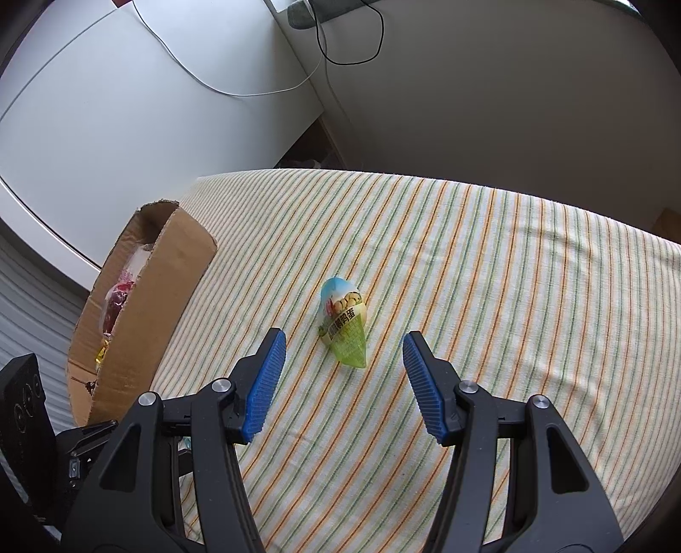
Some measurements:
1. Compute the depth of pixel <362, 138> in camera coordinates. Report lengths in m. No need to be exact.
0.64 meters.
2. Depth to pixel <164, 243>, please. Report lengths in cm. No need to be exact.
18 centimeters.
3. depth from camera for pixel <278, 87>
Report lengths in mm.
481 millimeters.
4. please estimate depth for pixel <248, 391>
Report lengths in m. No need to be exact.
0.07 meters.
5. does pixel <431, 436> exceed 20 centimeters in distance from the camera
No.
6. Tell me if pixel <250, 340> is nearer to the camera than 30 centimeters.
Yes.
